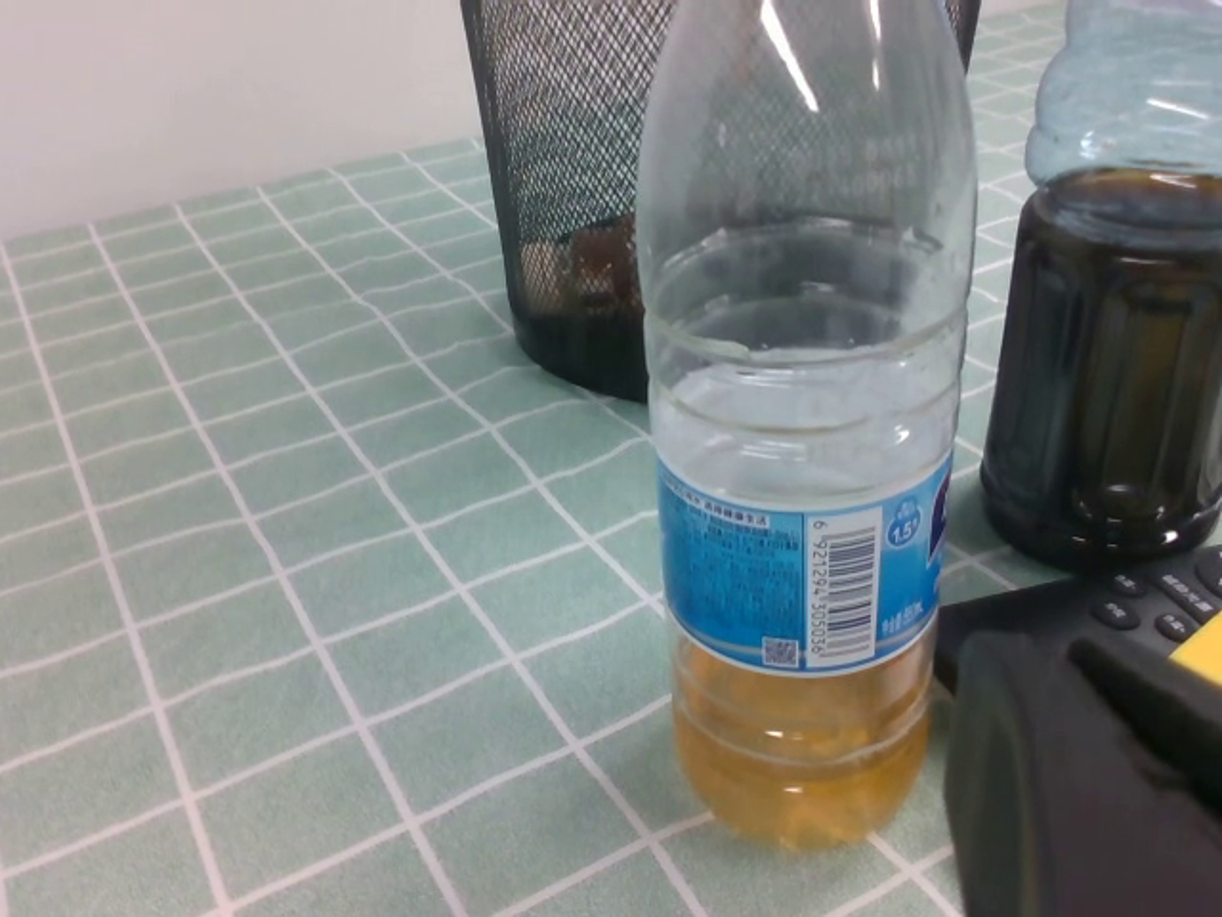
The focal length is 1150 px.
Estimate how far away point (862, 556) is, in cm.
22.5
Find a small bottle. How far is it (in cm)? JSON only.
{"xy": [808, 186], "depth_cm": 19.9}
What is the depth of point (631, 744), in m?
0.300
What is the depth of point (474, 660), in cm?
33.0
